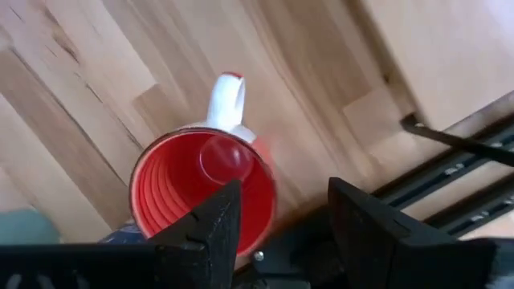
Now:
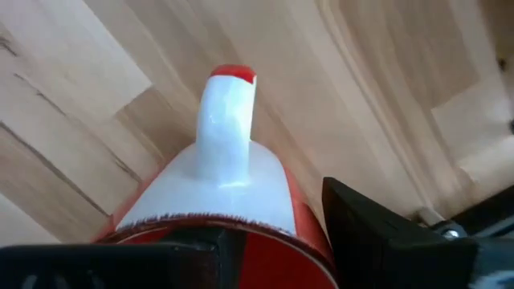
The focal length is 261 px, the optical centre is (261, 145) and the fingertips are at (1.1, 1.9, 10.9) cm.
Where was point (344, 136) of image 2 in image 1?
[282, 123]
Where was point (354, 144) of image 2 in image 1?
[289, 129]
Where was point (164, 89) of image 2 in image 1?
[163, 86]
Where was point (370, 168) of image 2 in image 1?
[301, 147]
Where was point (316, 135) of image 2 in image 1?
[263, 122]
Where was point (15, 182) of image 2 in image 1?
[60, 146]
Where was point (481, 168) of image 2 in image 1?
[385, 154]
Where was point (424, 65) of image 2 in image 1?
[333, 77]
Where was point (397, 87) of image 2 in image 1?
[317, 92]
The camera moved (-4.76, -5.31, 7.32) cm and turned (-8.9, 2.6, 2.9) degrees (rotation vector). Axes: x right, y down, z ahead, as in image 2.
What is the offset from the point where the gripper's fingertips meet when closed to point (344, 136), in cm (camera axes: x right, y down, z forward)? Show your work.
Same point in image 1: (282, 123)
Lens distortion: small
Without the rotation = (282, 123) rotated by (8.9, -2.6, -2.9) degrees = (268, 81)
Disparity in x = 268 - 344 = -76 px
Pixels from centre = 268 - 261 = 7 px
Depth = (focal length * move right - pixels from centre * move ahead) / disparity = (261 * (-4.76) - 7 * 7.32) / (-76) = (-1242.36 - 51.24) / (-76) = -1293.6 / (-76) = 17.0 cm
Right of the camera = (x - centre x) * depth / focal length = (344 - 261) * 17.0 / 261 = 5.4 cm
Down from the camera = (y - centre y) * depth / focal length = (136 - 145) * 17.0 / 261 = -0.6 cm
From the fingertips = (right, down, depth) - fingertips = (5.4, -0.6, 17.0) - (1.1, 1.9, 10.9) = (4.3, -2.5, 6.1) cm
Between the fingers? no
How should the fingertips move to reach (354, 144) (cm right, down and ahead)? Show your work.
Same point in image 1: (289, 129)
Lens distortion: small
Without the rotation = (289, 129) rotated by (8.9, -2.6, -2.9) degrees = (276, 87)
Disparity in x = 276 - 354 = -78 px
Pixels from centre = 276 - 261 = 15 px
Depth = (focal length * move right - pixels from centre * move ahead) / disparity = (261 * (-4.76) - 15 * 7.32) / (-78) = (-1242.36 - 109.8) / (-78) = -1352.16 / (-78) = 17.3 cm
Right of the camera = (x - centre x) * depth / focal length = (354 - 261) * 17.3 / 261 = 6.2 cm
Down from the camera = (y - centre y) * depth / focal length = (144 - 145) * 17.3 / 261 = -0.1 cm
From the fingertips = (right, down, depth) - fingertips = (6.2, -0.1, 17.3) - (1.1, 1.9, 10.9) = (5.1, -2.0, 6.4) cm
Between the fingers? no
